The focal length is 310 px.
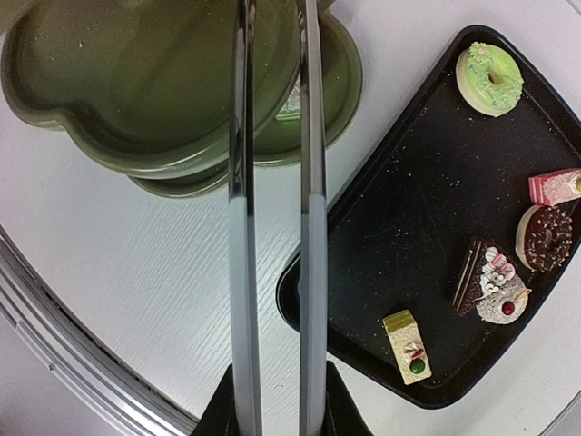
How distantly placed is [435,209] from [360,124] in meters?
0.103

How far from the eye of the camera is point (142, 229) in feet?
0.972

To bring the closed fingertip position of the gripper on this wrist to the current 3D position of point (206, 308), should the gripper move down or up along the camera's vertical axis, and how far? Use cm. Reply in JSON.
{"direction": "down", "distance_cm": 3.8}

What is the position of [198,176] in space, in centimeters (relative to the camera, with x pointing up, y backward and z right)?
(3.8, -27.6, -7.8)

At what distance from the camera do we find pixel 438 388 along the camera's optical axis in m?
0.280

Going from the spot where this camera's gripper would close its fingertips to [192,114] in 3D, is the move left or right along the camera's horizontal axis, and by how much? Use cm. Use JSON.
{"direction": "left", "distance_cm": 4.3}

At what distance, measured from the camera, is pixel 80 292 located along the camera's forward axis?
12.51 inches

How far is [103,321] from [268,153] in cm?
27.6

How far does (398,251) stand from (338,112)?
0.445ft

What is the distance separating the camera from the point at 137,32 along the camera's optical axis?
5.49 inches

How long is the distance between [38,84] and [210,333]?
0.890ft

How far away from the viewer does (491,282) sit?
0.227 meters

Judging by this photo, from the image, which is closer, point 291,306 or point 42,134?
point 291,306

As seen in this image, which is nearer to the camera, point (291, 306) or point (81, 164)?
point (291, 306)

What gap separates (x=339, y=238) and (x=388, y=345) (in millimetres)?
123

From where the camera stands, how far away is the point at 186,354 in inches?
12.19

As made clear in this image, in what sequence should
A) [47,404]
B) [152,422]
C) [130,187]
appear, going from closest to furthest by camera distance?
[130,187] < [152,422] < [47,404]

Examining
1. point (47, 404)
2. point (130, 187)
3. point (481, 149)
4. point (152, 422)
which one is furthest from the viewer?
point (47, 404)

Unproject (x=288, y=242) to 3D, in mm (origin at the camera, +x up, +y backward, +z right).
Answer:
(-22, -282, 4)

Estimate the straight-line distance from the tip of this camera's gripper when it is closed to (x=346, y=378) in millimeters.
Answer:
239

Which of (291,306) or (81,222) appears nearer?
(291,306)

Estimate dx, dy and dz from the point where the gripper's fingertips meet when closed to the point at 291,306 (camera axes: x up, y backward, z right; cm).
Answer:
(-2.7, -17.9, 0.8)

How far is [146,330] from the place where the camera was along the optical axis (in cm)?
31.2

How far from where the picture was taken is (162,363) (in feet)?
1.035

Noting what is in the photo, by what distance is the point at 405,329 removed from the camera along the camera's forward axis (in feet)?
0.808

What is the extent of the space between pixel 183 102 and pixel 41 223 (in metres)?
0.318

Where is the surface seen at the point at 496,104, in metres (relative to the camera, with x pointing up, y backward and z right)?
(0.100, -0.219, 0.186)
